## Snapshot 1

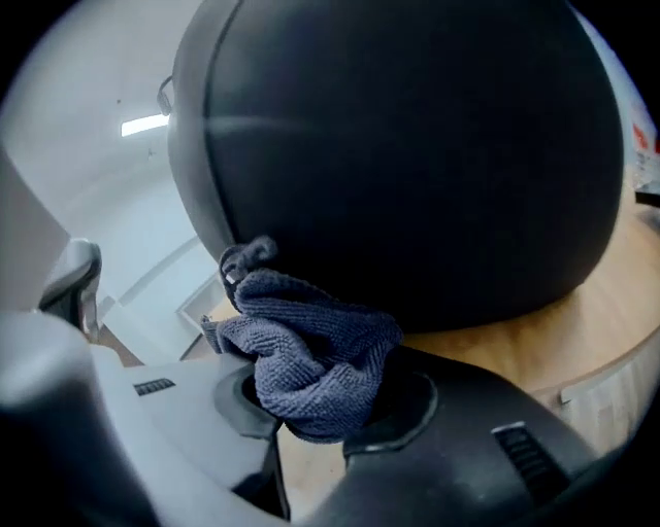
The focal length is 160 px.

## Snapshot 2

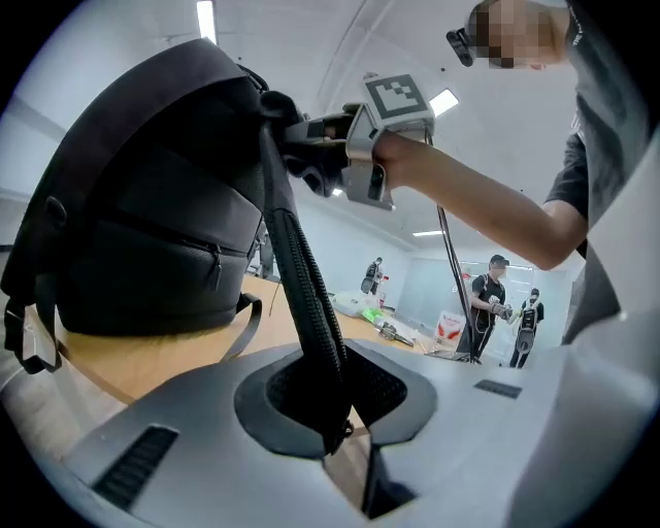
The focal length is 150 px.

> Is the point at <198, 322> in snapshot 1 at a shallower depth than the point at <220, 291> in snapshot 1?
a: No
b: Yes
b: Yes
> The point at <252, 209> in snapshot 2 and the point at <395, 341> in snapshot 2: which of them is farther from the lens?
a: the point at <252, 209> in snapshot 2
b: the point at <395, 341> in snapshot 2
b: the point at <395, 341> in snapshot 2
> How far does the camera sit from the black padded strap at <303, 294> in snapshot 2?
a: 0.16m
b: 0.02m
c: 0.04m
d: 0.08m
d: 0.08m
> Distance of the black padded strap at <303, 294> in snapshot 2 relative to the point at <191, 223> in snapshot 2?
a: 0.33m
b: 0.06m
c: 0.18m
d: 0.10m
c: 0.18m
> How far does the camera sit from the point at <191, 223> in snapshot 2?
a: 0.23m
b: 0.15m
b: 0.15m
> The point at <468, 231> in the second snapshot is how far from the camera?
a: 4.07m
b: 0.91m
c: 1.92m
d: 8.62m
a: 4.07m
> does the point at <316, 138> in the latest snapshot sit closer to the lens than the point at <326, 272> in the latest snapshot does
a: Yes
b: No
a: Yes
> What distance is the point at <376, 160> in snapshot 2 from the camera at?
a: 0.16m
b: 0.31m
a: 0.16m
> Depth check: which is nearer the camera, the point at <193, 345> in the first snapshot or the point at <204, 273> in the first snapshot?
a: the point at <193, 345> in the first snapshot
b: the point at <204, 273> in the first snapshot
a: the point at <193, 345> in the first snapshot
